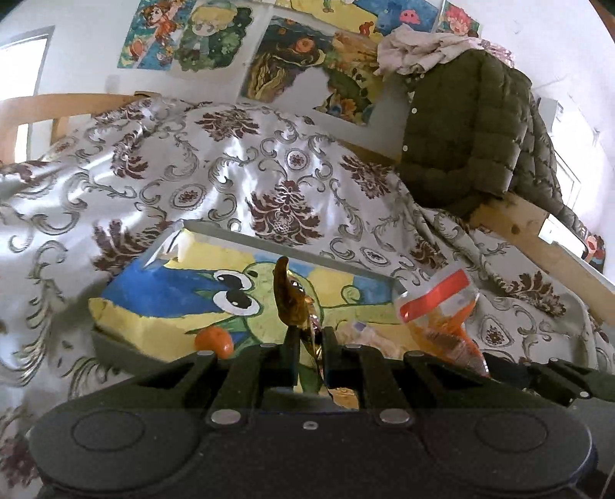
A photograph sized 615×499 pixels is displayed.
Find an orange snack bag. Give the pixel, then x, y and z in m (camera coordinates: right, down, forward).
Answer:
[441,314], at (0.097, 0.037, 0.195)

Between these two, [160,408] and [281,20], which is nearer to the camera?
[160,408]

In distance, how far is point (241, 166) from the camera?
1.907 feet

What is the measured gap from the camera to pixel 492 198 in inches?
27.48

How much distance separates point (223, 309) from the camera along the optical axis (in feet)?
1.009

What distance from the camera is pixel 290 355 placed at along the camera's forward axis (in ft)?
0.333

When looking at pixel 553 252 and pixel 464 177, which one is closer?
pixel 553 252

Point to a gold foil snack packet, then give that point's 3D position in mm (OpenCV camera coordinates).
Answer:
(288, 295), at (-12, 16, 151)

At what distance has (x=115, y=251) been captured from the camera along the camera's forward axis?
0.997 feet

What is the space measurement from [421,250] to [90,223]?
658mm

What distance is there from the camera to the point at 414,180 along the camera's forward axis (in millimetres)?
865

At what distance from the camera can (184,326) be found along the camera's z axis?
0.857 ft

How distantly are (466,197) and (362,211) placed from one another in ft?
1.184

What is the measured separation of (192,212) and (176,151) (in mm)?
190

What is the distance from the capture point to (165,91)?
2.860 feet

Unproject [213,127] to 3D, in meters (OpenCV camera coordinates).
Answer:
(-0.233, -0.330, 0.607)

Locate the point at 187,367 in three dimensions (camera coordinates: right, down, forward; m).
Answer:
(-0.040, 0.033, 0.083)

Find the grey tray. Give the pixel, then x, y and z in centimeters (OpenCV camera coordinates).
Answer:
(115,345), at (-14.5, 6.0, 17.1)

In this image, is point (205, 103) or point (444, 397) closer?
point (444, 397)

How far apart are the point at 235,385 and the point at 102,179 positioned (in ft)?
1.538
